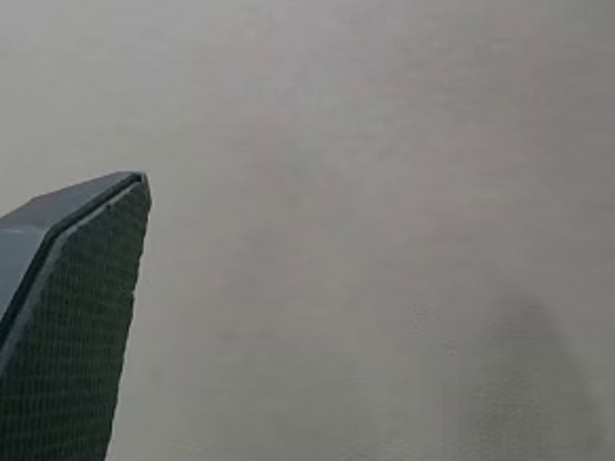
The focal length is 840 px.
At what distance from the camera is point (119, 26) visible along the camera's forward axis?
18.6 cm

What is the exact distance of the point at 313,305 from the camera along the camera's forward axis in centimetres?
14.0

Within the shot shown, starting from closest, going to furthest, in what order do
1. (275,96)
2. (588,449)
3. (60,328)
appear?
(60,328)
(588,449)
(275,96)

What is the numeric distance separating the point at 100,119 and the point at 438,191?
0.233ft

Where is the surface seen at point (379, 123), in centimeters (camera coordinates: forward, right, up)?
(16.2, 1.4, 2.1)

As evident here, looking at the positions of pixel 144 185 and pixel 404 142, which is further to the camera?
pixel 404 142

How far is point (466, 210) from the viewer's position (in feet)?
0.486

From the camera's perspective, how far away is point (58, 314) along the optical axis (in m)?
0.073

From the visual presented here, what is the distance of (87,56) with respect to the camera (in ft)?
0.598

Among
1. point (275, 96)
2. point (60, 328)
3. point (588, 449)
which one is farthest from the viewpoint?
point (275, 96)

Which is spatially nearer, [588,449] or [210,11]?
[588,449]

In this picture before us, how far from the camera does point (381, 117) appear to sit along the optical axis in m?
0.163

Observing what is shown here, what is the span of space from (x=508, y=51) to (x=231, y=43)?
59mm

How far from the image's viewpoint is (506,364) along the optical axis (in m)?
0.132

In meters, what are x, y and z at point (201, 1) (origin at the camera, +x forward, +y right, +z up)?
(0.189, -0.024, 0.053)

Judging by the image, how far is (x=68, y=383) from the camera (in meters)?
0.076

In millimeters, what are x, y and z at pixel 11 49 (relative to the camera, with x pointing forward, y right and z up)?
(187, -66, 41)

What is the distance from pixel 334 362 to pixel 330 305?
0.010 m

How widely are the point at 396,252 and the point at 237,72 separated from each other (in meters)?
0.056

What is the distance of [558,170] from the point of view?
15.0 cm

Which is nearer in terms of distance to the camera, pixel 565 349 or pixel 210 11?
pixel 565 349

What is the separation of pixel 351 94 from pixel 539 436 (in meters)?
0.076
